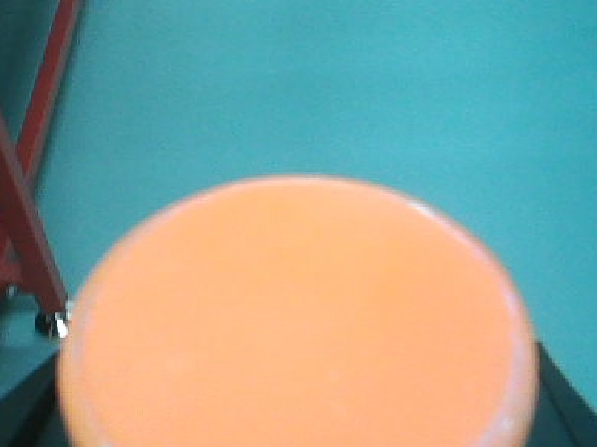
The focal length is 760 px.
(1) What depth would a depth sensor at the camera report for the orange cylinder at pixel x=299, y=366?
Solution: 3.2 in
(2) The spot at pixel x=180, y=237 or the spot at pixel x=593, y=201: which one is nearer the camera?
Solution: The spot at pixel x=180, y=237
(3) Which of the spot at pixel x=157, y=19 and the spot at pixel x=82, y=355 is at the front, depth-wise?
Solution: The spot at pixel x=82, y=355
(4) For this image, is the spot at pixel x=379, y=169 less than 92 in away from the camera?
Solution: Yes
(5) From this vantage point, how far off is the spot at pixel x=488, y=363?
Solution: 3.2 in
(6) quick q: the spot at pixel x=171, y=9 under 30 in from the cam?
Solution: No
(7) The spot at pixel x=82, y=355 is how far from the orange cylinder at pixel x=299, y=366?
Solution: 0.9 in
